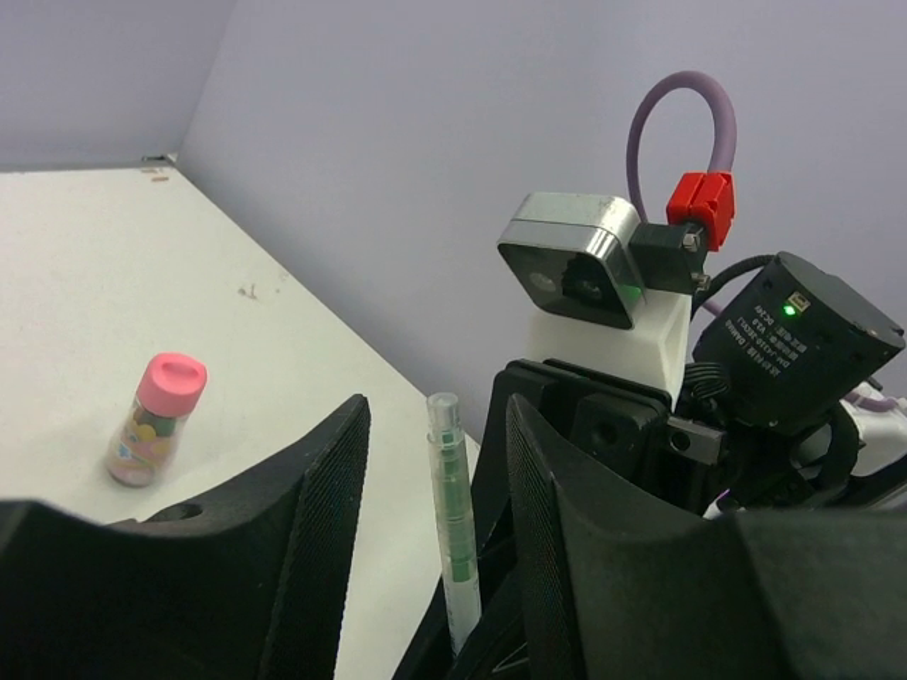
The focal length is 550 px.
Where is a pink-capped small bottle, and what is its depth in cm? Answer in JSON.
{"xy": [143, 446], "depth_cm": 42.6}
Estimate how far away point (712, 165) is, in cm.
17.9
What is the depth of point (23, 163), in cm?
66.1
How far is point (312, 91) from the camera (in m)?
0.751
